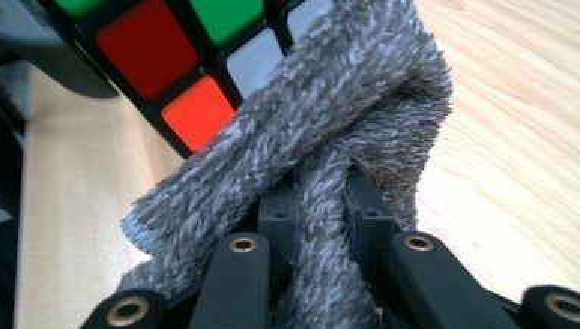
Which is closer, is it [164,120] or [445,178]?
[164,120]

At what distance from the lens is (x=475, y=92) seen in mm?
255

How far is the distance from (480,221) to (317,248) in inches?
5.84

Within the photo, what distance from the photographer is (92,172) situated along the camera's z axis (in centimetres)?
21.7

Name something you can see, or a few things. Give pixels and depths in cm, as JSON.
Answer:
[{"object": "cloth", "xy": [320, 129], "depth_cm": 8.5}, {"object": "cube", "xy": [178, 39], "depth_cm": 7.5}]

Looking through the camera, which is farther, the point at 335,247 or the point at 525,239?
the point at 525,239

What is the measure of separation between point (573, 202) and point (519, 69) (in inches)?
5.08

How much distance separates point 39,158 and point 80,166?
3.4cm

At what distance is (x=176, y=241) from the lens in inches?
3.09

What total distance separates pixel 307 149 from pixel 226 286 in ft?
0.139

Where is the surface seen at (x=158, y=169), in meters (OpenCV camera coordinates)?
(-0.088, 0.003, 0.217)

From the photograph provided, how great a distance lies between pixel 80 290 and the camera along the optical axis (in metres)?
0.168

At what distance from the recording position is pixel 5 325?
0.699 ft

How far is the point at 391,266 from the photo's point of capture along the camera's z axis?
6.9 centimetres

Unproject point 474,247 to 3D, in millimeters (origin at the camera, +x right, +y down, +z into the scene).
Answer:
(99, 45, 176)

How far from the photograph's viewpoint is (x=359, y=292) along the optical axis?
7.3 cm

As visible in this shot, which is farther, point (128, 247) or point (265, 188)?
point (128, 247)

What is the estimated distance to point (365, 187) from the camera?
0.088 metres
